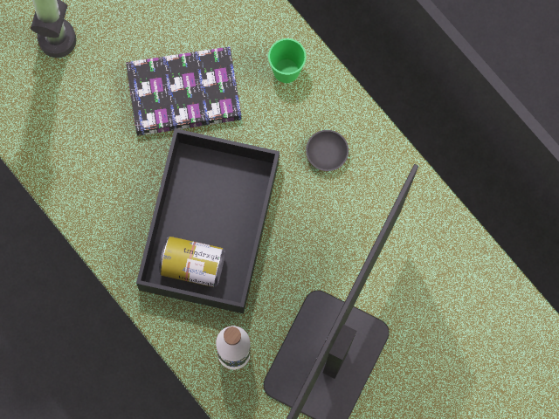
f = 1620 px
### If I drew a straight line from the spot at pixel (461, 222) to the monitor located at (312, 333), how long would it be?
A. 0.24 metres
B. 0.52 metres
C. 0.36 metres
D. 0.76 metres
C

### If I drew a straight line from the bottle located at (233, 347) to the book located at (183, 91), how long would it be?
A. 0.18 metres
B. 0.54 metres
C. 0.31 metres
B

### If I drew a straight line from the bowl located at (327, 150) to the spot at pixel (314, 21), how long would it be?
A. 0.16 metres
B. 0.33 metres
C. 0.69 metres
C

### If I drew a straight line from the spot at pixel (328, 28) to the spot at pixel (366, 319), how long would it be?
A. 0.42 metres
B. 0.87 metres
B

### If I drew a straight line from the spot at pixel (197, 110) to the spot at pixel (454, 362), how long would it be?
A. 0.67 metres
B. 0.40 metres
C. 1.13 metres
A

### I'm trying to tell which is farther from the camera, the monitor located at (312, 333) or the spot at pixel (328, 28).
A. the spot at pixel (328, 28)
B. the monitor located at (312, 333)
A

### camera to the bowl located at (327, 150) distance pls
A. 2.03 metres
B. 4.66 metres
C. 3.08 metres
C

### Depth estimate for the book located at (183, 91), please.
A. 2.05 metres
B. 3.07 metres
B

